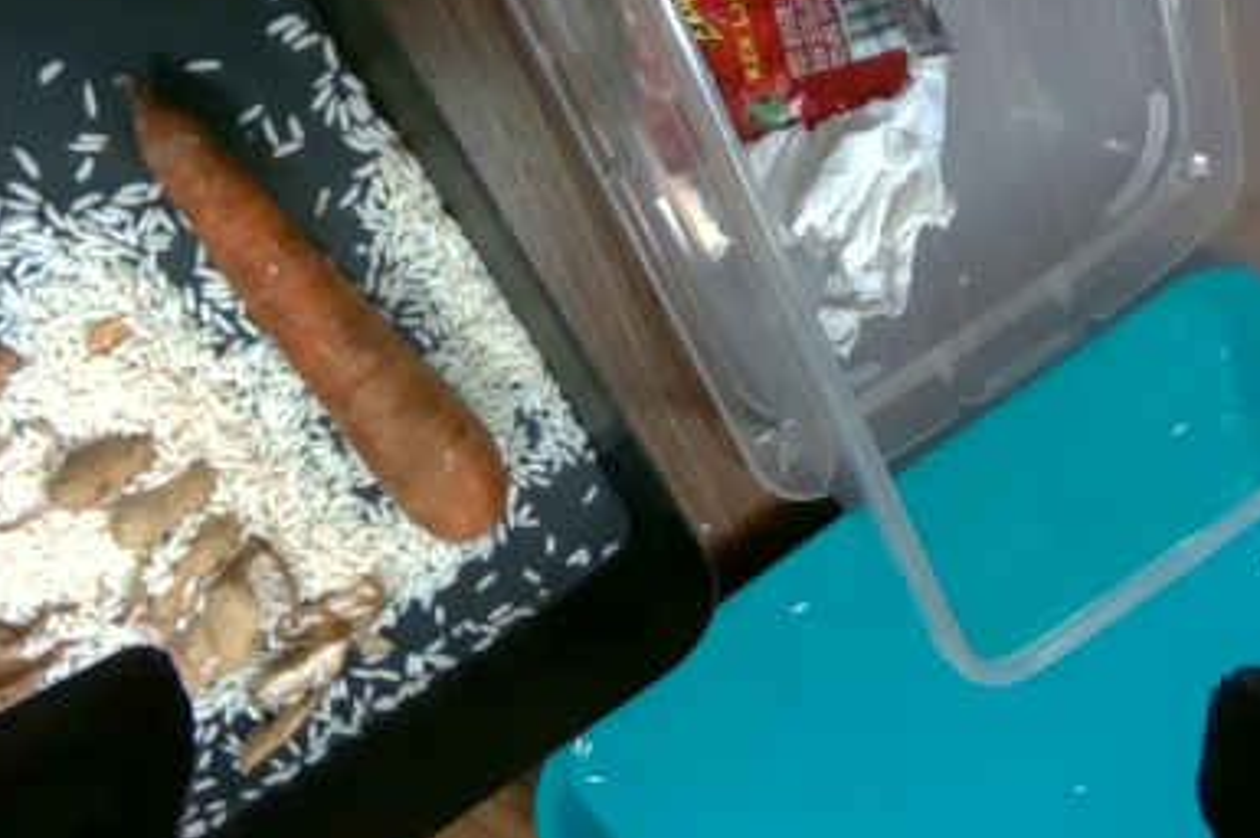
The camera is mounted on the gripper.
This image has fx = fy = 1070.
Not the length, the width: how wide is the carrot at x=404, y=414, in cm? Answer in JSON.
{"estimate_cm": 2.0}
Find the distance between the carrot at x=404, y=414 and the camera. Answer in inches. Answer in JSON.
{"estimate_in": 9.6}
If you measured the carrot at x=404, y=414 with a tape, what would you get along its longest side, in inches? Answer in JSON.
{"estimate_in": 5.0}
